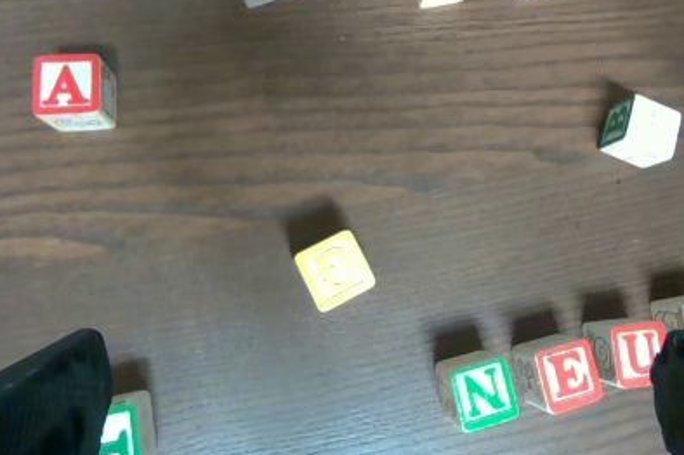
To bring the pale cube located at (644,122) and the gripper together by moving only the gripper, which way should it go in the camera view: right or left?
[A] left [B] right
[B]
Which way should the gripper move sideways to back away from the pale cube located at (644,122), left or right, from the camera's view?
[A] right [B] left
[B]
